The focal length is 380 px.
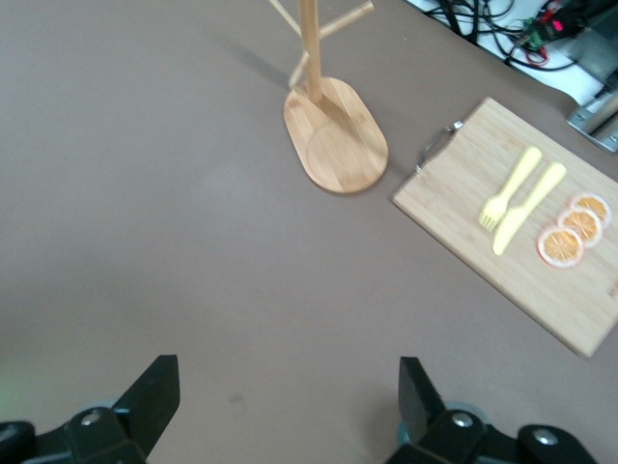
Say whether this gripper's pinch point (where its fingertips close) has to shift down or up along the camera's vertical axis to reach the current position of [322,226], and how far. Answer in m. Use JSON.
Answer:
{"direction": "up", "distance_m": 0.077}

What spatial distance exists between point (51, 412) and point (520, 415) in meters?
0.631

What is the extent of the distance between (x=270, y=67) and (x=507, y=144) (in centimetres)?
41.6

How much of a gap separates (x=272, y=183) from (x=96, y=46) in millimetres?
455

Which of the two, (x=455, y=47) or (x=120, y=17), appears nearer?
(x=455, y=47)

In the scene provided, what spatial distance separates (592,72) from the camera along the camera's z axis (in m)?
0.624

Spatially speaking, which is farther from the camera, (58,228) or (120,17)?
(120,17)

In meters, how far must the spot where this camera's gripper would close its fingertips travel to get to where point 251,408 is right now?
0.382

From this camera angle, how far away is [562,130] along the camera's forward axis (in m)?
0.588

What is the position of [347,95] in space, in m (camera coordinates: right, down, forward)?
(0.058, -0.234, 0.622)

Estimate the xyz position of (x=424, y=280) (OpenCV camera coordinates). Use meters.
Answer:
(0.161, 0.064, 0.535)

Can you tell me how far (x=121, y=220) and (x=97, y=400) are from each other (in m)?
0.264

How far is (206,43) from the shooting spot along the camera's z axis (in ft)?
2.257

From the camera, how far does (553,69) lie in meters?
0.633

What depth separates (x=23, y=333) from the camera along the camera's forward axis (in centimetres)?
55.0

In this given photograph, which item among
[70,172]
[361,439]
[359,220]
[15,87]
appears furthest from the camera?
[15,87]

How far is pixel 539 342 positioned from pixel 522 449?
19.21 inches

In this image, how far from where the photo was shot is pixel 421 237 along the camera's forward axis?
554 mm

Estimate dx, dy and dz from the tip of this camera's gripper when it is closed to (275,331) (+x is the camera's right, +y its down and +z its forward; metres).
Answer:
(-0.041, 0.071, 0.363)

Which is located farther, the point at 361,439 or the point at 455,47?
the point at 455,47

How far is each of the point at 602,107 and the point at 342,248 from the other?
431 mm

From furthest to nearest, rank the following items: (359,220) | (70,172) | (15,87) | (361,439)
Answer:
1. (15,87)
2. (70,172)
3. (359,220)
4. (361,439)

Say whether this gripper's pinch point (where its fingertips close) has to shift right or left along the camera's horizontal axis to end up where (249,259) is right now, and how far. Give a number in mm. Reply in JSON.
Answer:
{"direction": "left", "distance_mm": 83}

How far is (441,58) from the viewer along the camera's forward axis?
0.646 meters

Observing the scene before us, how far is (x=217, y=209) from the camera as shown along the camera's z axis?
1.928 feet

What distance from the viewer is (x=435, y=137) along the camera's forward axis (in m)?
0.598

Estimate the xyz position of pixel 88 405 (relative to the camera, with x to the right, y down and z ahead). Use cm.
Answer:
(-31.0, 23.4, 51.3)
